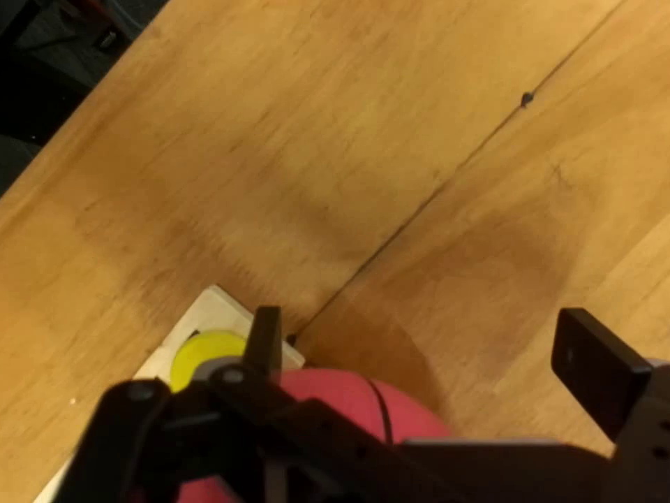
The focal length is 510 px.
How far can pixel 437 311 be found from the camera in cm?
22.6

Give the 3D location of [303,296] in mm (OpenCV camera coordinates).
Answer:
(-14, 20, 229)

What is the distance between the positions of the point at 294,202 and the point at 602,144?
0.133 metres

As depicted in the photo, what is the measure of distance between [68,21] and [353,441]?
3.620ft

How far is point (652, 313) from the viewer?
0.222 m

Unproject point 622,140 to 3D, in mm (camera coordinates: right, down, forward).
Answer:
(121, -47, 219)

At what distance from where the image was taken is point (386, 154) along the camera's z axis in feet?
0.734

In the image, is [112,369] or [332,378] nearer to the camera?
[332,378]

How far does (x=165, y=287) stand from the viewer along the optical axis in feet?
0.760

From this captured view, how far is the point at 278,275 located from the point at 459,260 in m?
0.080

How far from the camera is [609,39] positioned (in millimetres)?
217

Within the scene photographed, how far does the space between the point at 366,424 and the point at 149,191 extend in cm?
14.6

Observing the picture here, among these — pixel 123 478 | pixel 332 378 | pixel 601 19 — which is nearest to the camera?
pixel 123 478

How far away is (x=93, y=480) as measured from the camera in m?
0.083

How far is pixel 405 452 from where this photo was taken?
9.3 cm

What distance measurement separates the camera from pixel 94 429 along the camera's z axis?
3.73 inches

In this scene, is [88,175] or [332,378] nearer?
[332,378]

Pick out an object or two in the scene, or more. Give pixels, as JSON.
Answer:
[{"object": "basketball", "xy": [348, 402]}]
